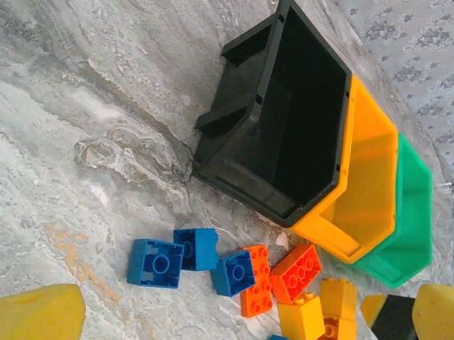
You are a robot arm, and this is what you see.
Q: Sliding a ruler held flat across the picture from its bottom edge upward, which of the small yellow brick at column 300, row 317 or the blue square brick at column 156, row 260 does the ruler reach first?
A: the small yellow brick
Q: Which direction, left or right, would you tug the small yellow brick at column 300, row 317 to get it nearer the middle of the image?
A: left
Q: Which half of the photo would a careless crop have to discard to lose the blue square brick at column 156, row 260, right or left?
A: left
Q: Suppose a life-size photo of the small yellow brick at column 300, row 317 is scaled to the real-world size of the black bin at column 272, row 127. Does it get enlarged?
A: yes
Q: Which way should a wrist camera swing, right or left, to re-center its view from the small yellow brick at column 300, row 317 to the blue square brick at column 156, row 260?
A: left
Q: Set down on a tray, which would leave less free space on it, the small yellow brick at column 300, row 317 or the black bin at column 272, row 127?
A: the black bin
